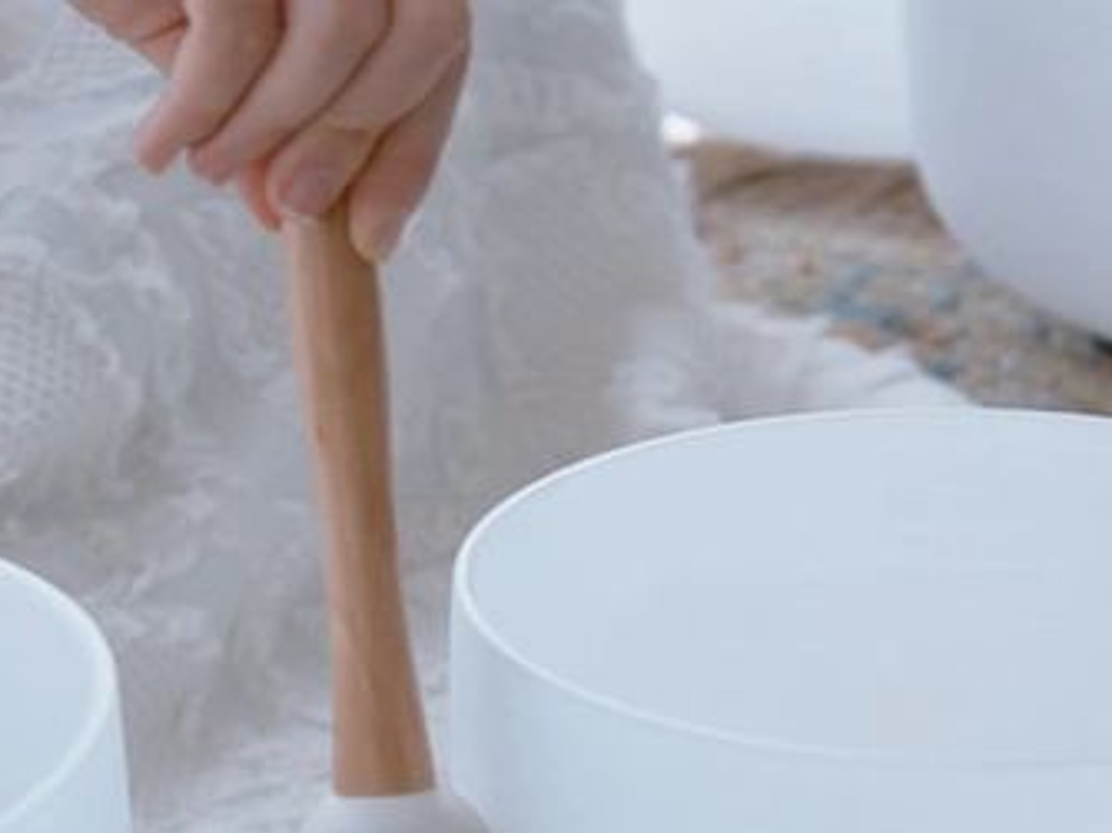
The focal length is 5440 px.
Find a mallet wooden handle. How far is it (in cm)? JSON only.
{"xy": [353, 509], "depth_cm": 131.4}
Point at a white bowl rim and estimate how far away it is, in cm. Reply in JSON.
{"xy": [871, 755], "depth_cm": 116.0}
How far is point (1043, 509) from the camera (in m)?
1.372
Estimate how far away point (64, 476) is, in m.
1.839
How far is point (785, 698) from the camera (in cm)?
141.2
